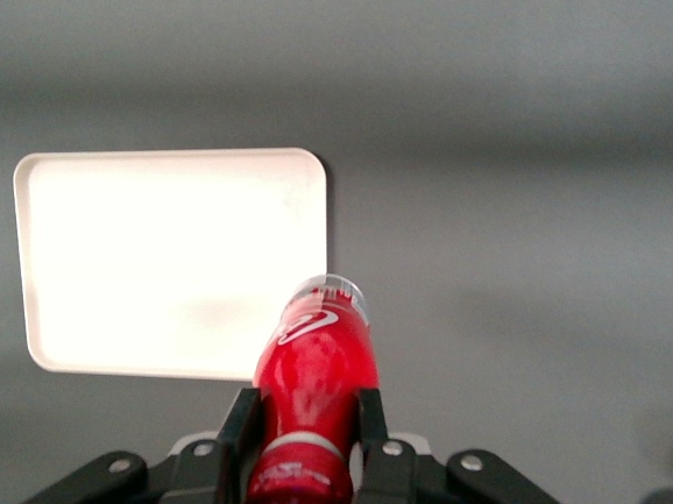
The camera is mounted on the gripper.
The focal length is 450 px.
Input: Given 10 in, is the bottle seen at 317,380 nearer the camera than that?
A) No
B) Yes
Output: B
Input: camera to pixel 561,248 distance pls
A) 33.9 in
B) 19.5 in
Output: B
Input: What's the depth to pixel 377,503?
A) 3.1 in
B) 1.6 in
Output: A
Input: For this image, determine the depth of pixel 20,41.
A) 44.8 in
B) 20.4 in
Output: B
Input: Camera distance of pixel 491,210?
A) 51.7 in
B) 19.5 in
C) 12.0 in
D) 31.8 in
Output: B
Input: Distance of pixel 629,420 from the lens?
A) 88.3 in
B) 185.5 in
C) 42.1 in
D) 20.0 in
Output: D
Input: i need the depth for pixel 539,104
A) 12.6 in
B) 18.9 in
Output: B
